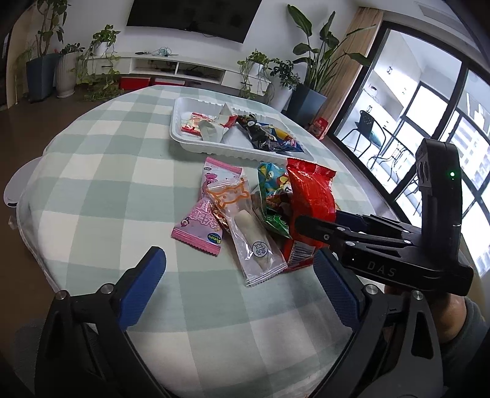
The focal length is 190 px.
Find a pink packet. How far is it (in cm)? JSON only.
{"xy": [199, 230], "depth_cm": 18.0}
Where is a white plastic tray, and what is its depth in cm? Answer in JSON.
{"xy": [196, 143], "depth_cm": 25.5}
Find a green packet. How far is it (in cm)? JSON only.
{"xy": [271, 220], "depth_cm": 18.5}
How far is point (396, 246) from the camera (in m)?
0.100
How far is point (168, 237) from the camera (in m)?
0.176
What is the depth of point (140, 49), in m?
1.407
